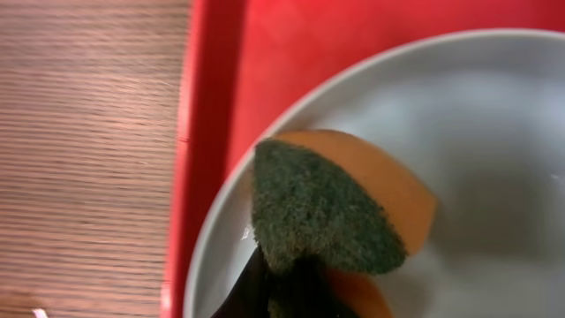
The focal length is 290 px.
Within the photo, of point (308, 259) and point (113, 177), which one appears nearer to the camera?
point (308, 259)

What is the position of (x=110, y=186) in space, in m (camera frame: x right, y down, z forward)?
(-0.068, 0.011, 0.112)

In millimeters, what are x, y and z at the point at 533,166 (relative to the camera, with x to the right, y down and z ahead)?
(92, 2, 104)

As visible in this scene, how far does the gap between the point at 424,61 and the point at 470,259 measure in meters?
0.074

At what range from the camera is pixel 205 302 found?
0.362ft

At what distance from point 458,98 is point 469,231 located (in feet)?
0.159

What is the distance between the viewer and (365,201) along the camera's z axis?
0.283 feet

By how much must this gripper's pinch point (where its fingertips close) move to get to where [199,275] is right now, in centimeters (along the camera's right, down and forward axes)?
(-3.0, 0.9, 1.0)

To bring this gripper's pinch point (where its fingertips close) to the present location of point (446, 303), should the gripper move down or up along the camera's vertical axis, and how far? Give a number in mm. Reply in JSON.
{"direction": "down", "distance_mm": 20}

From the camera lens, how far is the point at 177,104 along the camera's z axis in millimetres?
108

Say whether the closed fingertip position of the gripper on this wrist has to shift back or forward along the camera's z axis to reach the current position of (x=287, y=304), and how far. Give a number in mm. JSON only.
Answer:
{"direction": "back", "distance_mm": 19}

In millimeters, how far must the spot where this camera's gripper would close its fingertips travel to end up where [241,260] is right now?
22

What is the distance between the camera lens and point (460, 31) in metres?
0.101

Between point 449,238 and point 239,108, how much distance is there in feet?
0.297

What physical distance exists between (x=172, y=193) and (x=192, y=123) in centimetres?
3.3

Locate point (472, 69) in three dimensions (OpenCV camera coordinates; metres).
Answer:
(0.064, -0.031, 0.096)

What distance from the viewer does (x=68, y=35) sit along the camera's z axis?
106mm

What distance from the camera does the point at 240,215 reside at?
0.354ft

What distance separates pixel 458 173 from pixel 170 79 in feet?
0.364

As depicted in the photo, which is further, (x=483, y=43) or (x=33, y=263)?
(x=33, y=263)

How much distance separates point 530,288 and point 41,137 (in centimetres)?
19.8

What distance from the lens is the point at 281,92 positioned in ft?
0.344

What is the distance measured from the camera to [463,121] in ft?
0.329

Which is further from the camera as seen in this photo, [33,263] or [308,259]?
[33,263]

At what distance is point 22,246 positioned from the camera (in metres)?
0.115
